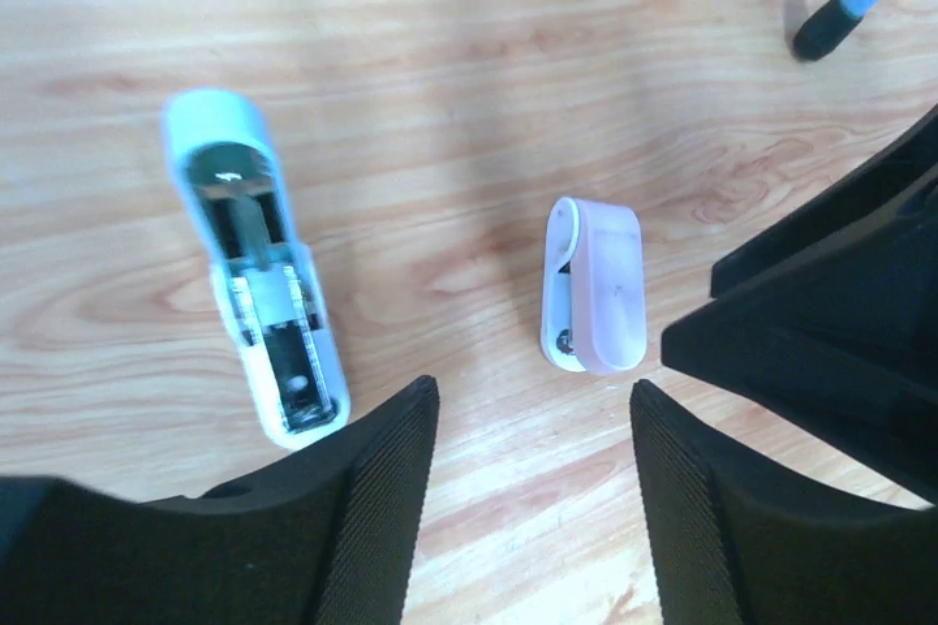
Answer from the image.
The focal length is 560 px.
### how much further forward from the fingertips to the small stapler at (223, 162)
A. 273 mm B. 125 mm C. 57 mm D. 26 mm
D.

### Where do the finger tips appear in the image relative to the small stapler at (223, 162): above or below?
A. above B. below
B.

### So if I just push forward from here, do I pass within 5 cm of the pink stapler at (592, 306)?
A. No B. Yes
B.

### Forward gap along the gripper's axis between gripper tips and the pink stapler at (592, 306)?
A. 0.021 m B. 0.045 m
B.

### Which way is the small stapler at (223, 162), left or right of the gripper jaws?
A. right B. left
B.

